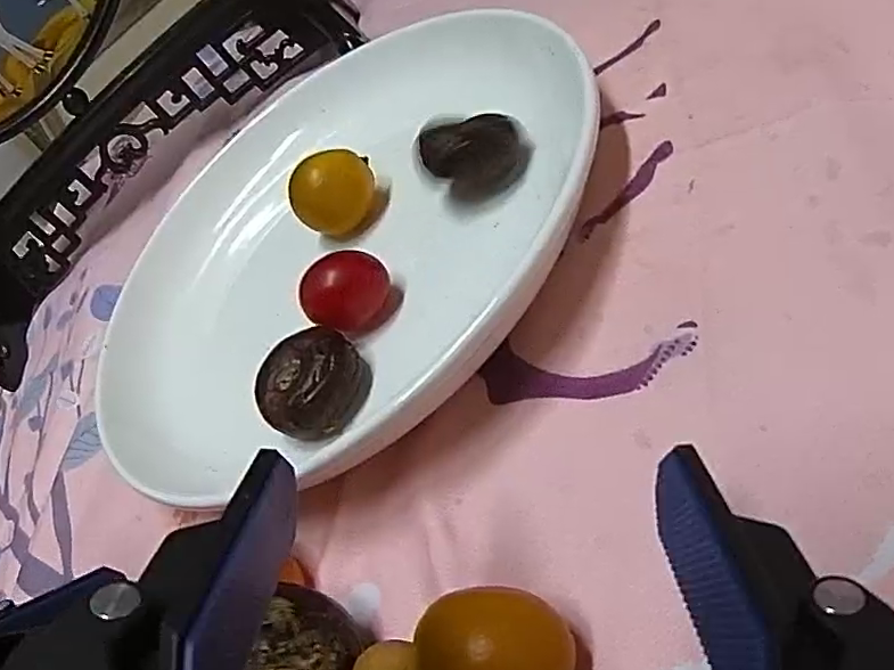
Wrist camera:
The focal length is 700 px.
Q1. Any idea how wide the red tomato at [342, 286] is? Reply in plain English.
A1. Around 1.3 inches across.

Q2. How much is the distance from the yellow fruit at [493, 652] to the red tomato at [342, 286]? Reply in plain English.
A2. Looks like 5.6 inches.

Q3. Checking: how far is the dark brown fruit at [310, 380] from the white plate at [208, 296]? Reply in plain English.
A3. About 5.6 inches, straight-line.

